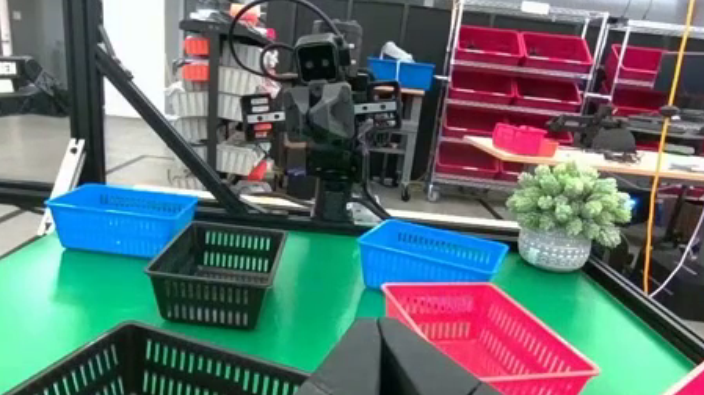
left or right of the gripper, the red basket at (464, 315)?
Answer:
right
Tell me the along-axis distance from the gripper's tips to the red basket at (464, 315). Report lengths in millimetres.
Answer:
321
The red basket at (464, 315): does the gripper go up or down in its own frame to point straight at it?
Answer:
down
